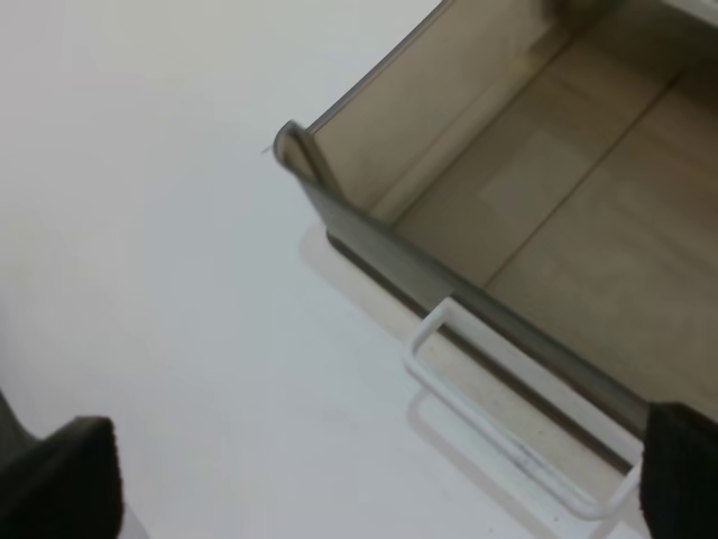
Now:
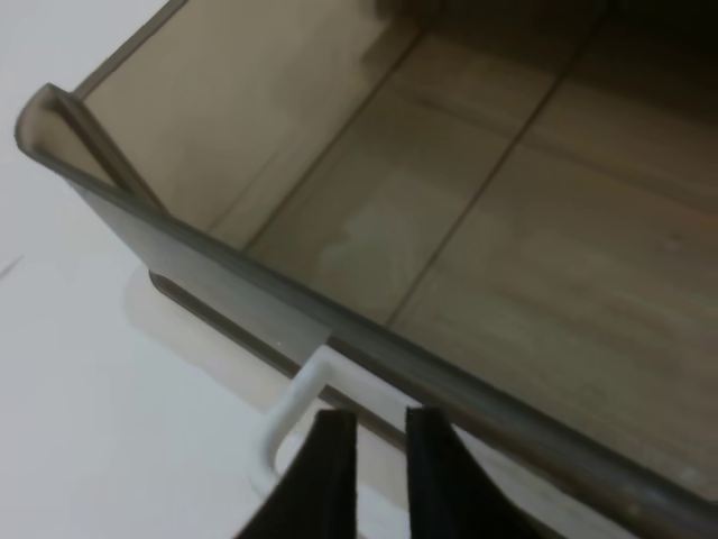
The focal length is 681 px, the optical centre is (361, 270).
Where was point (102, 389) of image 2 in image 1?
[287, 231]
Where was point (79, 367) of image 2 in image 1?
[274, 216]
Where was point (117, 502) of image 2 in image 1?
[291, 293]
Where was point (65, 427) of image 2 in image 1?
[263, 248]
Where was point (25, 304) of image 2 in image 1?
[243, 174]
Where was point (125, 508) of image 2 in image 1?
[295, 297]
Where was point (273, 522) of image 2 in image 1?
on the gripper
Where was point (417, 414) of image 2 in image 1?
on the gripper
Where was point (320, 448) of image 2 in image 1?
on the gripper
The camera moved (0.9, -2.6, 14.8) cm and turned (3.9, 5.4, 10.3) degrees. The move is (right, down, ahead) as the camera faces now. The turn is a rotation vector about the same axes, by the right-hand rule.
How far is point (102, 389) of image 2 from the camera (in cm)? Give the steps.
In image 1: (287, 231)
Lens distortion: small
Corrected for the turn = (287, 231) rotated by (-3.9, -5.4, -10.3) degrees = (220, 297)
Disparity in x = 220 − 102 = 118 px
Pixels from centre = 220 − 361 = -141 px
Depth = (focal length × move right − pixels from centre × move ahead) / disparity = (681 × 0.9 − (-141) × 14.8) / 118 = (612.9 − (-2086.8)) / 118 = 2699.7 / 118 = 22.9 cm
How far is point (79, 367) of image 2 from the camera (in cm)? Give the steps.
In image 1: (274, 216)
Lens distortion: small
Corrected for the turn = (274, 216) rotated by (-3.9, -5.4, -10.3) degrees = (204, 284)
Disparity in x = 204 − 79 = 125 px
Pixels from centre = 204 − 361 = -157 px
Depth = (focal length × move right − pixels from centre × move ahead) / disparity = (681 × 0.9 − (-157) × 14.8) / 125 = (612.9 − (-2323.6)) / 125 = 2936.5 / 125 = 23.5 cm
